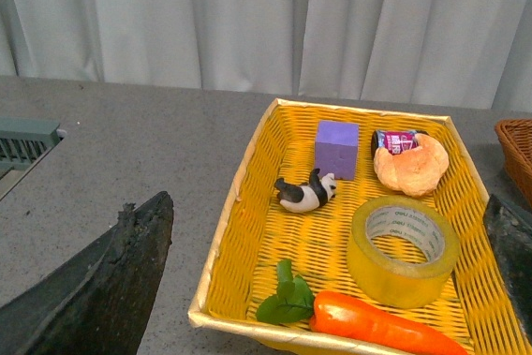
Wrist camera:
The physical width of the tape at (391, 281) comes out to 10.1 cm.
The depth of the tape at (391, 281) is 34.8 cm.
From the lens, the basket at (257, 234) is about 41.7 cm away.
